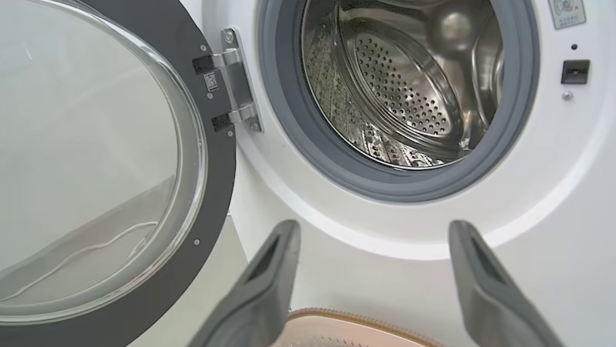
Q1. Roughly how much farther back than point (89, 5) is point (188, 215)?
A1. 3.9 in.

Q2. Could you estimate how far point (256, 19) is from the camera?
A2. 20.1 in.

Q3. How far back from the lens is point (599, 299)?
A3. 15.0 in.

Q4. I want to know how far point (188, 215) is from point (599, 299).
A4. 20.9 in.

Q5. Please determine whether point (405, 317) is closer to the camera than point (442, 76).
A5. Yes.

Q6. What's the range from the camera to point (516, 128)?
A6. 14.8 in.

